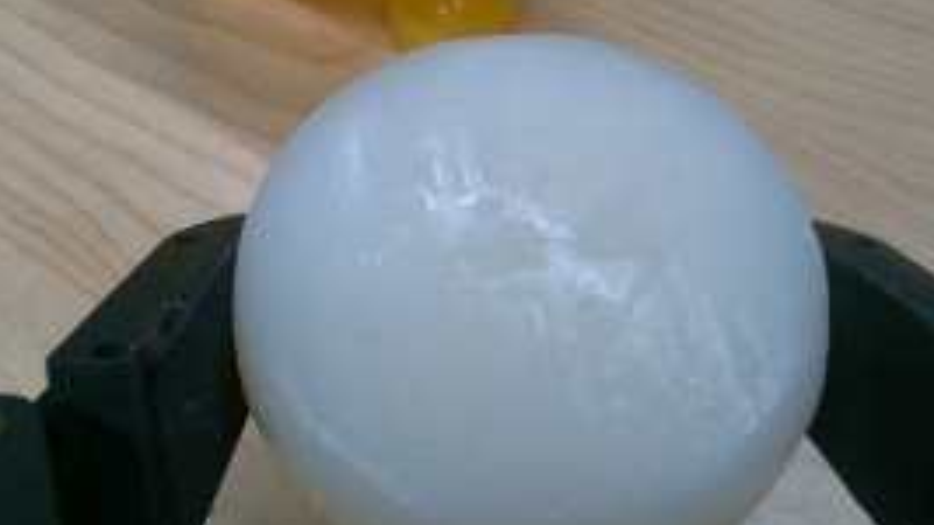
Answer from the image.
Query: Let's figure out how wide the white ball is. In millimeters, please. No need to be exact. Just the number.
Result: 60
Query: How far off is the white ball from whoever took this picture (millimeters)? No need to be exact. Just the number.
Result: 73
